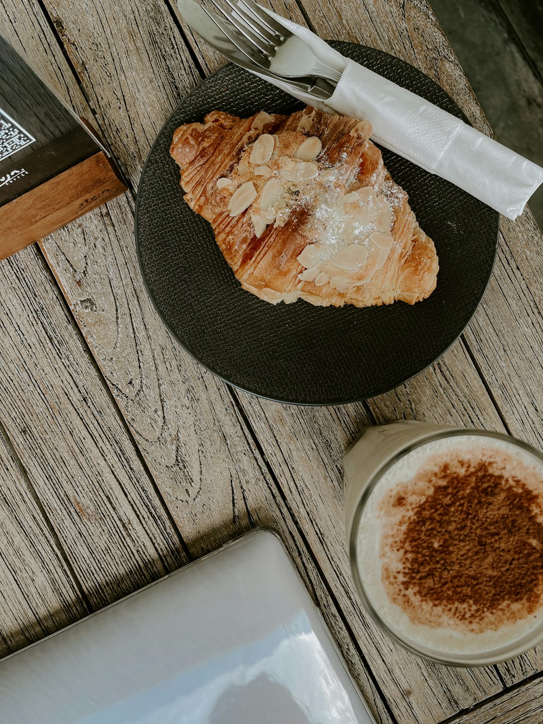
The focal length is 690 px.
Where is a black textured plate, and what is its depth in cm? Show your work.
Pixel: (304, 328)
Edges: (136, 230), (475, 306)
Apparent span = sqrt((475 - 136)^2 + (306 - 230)^2) = 347 px
Real span ≈ 20.5 cm
Depth = focal length * real span / apparent span = 690 * 20.5 / 347 = 40.8 cm
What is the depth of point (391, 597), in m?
0.388
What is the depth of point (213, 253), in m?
0.413
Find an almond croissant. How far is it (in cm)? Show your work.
Pixel: (305, 209)
Edges: (175, 131), (434, 287)
Apparent span = sqrt((434 - 175)^2 + (287 - 131)^2) = 302 px
Real span ≈ 17.0 cm
Depth = focal length * real span / apparent span = 690 * 17.0 / 302 = 38.8 cm
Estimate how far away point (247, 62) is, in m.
0.394
